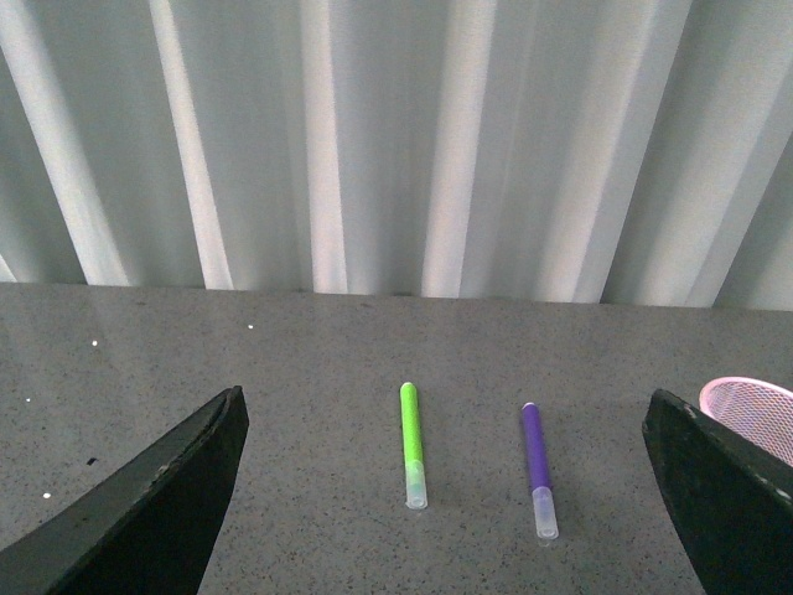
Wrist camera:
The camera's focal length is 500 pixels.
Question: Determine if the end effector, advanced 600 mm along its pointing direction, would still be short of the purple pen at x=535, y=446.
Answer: no

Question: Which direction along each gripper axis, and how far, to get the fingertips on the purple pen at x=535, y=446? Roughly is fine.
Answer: 0.12 m to the right, then 0.26 m down, then 0.24 m forward.

